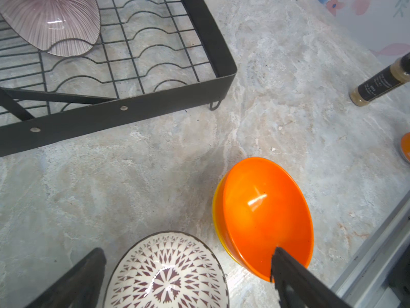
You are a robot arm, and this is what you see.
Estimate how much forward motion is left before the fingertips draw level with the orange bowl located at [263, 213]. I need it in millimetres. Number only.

102

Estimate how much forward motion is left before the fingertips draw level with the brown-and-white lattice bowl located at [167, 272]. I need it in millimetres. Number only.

65

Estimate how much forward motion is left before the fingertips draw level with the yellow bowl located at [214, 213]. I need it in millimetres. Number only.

77

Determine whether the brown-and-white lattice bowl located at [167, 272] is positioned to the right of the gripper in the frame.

No.

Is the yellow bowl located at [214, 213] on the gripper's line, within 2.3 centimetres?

No.

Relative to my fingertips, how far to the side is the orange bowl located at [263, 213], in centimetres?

right: 9.7

